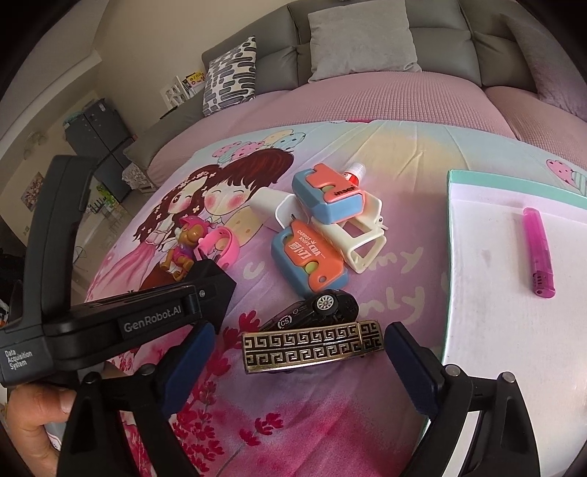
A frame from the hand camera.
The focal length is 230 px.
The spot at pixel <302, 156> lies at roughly 11.1 inches from the camera.
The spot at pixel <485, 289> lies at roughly 4.3 inches from the camera.
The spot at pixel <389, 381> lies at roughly 4.3 inches from the camera.
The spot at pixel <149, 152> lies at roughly 40.1 inches from the camera.
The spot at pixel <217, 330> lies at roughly 6.3 inches from the camera.
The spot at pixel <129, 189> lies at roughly 110.4 inches from the camera.
